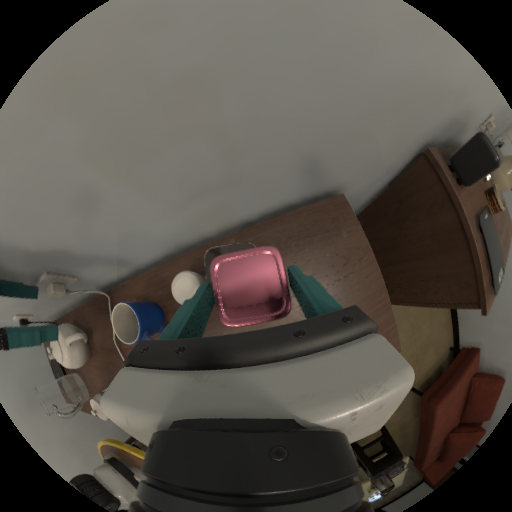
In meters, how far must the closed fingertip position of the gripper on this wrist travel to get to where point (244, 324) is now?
0.041

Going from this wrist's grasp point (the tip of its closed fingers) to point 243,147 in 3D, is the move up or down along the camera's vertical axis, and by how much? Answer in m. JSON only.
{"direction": "up", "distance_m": 0.144}

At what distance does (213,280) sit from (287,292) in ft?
0.248

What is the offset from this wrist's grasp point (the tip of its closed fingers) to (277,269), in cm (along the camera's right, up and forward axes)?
(2.8, 1.7, -0.7)

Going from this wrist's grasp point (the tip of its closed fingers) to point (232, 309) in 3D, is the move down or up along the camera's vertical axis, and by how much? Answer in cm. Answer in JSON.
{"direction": "down", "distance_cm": 2.3}

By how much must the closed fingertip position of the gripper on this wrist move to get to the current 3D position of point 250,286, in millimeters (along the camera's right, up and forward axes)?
(1, 0, -9)

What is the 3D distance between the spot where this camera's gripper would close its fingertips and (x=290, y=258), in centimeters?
17.8

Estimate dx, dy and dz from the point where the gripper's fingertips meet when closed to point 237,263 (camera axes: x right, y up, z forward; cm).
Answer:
(-1.3, 2.3, -0.4)

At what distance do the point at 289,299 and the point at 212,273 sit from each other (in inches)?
3.23

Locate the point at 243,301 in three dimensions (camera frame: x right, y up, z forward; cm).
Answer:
(-1.2, -4.5, 17.2)

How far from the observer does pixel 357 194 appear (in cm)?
44.8

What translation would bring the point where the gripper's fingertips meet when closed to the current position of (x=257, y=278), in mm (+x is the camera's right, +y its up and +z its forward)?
(8, 8, -8)

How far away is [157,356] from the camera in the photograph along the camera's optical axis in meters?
0.060

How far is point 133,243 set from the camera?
24.5 cm

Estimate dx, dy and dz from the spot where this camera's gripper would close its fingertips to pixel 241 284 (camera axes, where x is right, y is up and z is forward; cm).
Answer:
(-0.8, 0.2, -0.8)

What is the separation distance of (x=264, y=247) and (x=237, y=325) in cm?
8.3

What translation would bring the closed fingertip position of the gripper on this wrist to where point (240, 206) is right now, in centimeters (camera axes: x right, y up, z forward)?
(-2.0, 11.3, 10.6)

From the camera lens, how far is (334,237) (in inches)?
13.60

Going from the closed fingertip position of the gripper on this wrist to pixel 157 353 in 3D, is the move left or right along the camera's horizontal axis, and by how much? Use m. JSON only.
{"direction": "left", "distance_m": 0.037}

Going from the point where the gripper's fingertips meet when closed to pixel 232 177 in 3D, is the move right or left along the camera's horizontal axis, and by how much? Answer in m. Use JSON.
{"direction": "left", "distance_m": 0.023}
